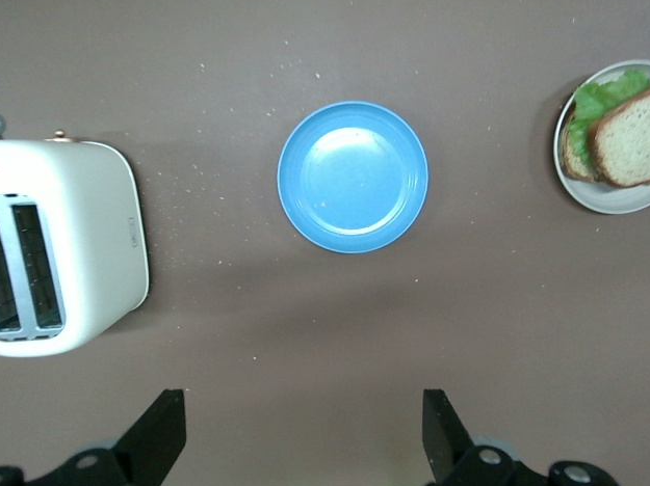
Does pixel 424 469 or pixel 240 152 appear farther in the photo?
pixel 424 469

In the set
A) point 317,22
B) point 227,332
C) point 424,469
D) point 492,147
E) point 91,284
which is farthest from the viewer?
point 424,469

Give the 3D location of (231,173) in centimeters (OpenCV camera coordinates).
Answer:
(-12.6, -9.3, 54.8)

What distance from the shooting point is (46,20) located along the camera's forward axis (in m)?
0.503

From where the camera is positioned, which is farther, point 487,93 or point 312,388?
point 312,388

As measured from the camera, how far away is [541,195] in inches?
22.33

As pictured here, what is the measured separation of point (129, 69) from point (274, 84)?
185 millimetres

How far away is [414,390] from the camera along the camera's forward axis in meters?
0.620

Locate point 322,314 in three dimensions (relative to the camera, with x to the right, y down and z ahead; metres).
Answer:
(-0.003, 0.105, 0.592)

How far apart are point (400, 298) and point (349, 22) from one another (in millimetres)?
381

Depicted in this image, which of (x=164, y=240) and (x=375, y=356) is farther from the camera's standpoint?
(x=375, y=356)

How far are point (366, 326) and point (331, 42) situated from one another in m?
0.396

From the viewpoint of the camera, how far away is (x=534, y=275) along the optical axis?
1.934 ft

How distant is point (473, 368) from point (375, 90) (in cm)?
43.5

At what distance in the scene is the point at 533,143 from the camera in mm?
553

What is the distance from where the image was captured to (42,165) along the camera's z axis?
385 mm

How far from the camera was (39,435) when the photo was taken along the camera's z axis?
616 mm

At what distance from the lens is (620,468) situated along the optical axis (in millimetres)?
656

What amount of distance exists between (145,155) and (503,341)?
58.3cm

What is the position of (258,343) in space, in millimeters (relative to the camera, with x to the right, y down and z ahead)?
(-98, 149, 598)

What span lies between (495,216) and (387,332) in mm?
231

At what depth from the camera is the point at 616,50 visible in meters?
0.531

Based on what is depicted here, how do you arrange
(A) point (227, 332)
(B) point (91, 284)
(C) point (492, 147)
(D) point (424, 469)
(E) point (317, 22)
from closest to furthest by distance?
(B) point (91, 284), (E) point (317, 22), (C) point (492, 147), (A) point (227, 332), (D) point (424, 469)
